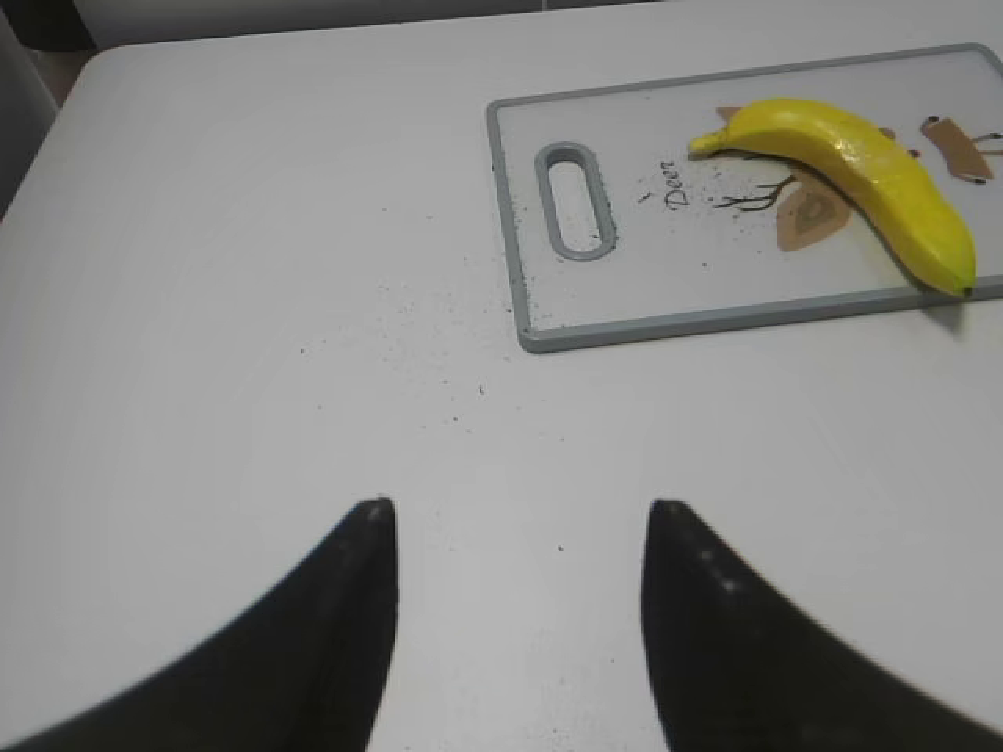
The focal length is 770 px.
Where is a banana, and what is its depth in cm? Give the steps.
Location: (879, 176)
Edge pixels: (736, 114), (974, 245)
Size in the image = sqrt((974 - 736)^2 + (245 - 114)^2) = 272 px
True size: about 16.2 cm
Depth = focal length * true size / size in the image = 770 * 16.2 / 272 = 45.9 cm
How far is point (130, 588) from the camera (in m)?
0.354
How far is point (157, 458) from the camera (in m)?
0.395
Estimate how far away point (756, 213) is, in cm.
47.0
